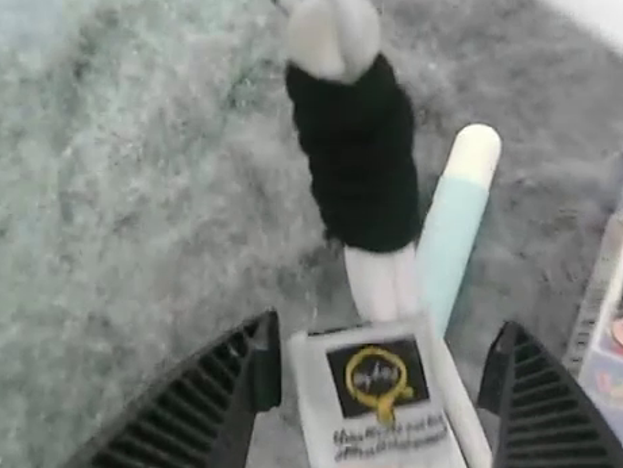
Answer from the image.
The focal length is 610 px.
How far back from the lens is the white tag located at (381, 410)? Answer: roughly 0.118 m
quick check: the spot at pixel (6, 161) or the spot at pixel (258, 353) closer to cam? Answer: the spot at pixel (258, 353)
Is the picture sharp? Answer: No, it's rather soft and blurry, with little fine detail.
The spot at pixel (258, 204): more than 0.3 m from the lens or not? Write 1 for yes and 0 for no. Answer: 0
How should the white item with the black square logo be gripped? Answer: Gently, by its side edges
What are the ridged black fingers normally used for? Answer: They are used to grip and pick up objects.
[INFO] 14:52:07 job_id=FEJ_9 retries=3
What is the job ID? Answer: FEJ_9
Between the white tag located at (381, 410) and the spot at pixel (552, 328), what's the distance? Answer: roughly 0.052 m
